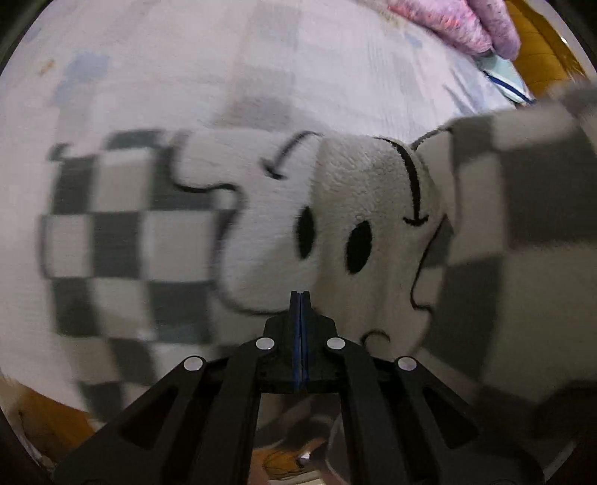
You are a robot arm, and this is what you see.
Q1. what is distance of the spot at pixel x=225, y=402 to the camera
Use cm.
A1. 5.0 centimeters

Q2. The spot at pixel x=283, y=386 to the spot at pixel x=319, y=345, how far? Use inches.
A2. 0.9 inches

